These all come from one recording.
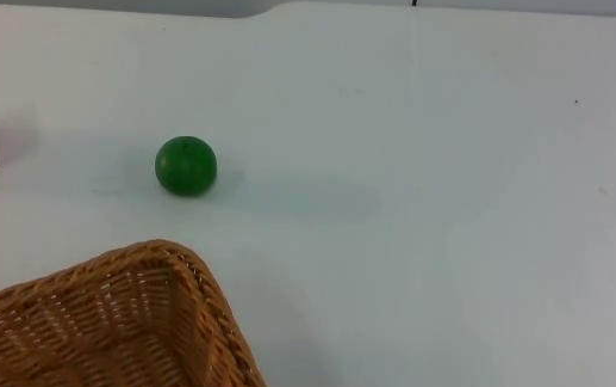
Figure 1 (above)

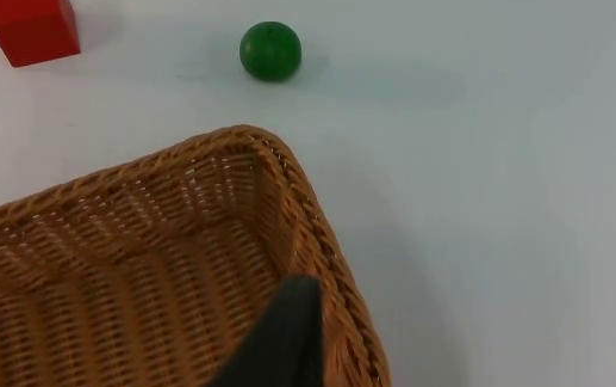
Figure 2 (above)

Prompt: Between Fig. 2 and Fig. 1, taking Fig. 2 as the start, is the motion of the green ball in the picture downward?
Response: yes

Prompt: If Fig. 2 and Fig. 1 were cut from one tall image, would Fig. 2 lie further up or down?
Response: down

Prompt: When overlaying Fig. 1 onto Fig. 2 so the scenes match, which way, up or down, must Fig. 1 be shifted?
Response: up

